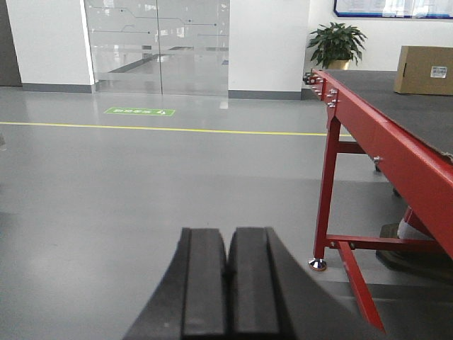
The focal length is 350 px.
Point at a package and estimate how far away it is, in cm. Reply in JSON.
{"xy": [425, 69], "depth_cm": 115.5}
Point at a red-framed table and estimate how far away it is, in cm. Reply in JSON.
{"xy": [368, 120], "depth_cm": 93.3}
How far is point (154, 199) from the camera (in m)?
1.99
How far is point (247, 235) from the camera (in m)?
0.11
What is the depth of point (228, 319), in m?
0.09
